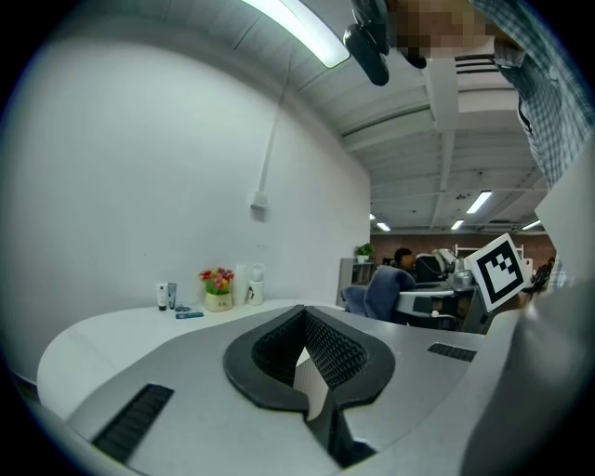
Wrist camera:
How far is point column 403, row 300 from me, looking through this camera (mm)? 148 millimeters
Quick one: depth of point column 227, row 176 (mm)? 675 millimeters
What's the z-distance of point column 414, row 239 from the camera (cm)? 426.0 centimeters
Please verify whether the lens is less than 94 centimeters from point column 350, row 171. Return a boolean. False
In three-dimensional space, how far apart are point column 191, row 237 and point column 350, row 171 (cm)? 184.8 centimeters
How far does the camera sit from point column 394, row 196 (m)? 2.934 meters
